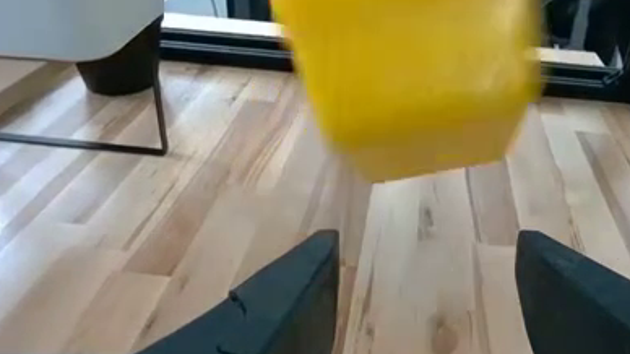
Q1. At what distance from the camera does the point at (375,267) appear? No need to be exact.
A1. approximately 409 mm

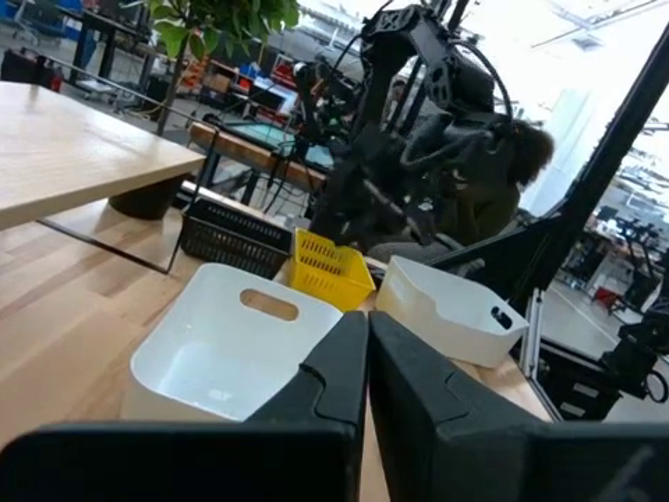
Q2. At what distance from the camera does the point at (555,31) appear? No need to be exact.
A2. approximately 3979 mm

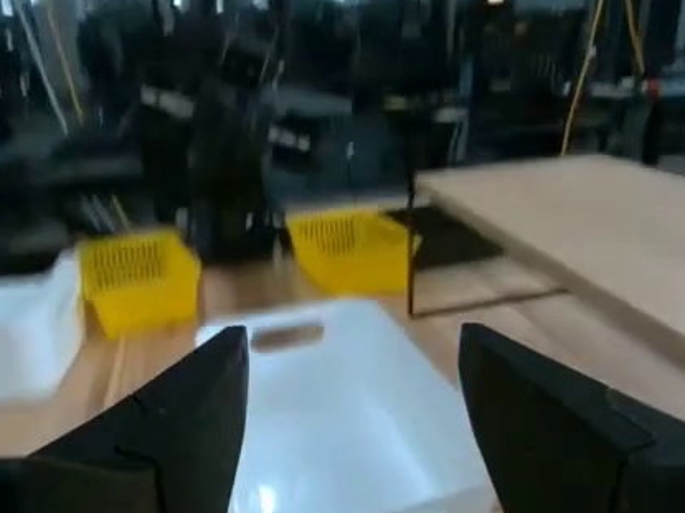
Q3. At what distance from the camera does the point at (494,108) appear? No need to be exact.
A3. approximately 2586 mm

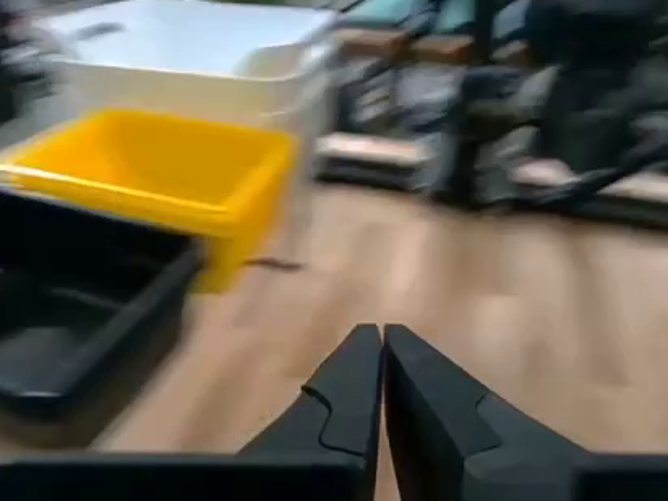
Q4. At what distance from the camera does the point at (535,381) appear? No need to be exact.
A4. approximately 472 mm

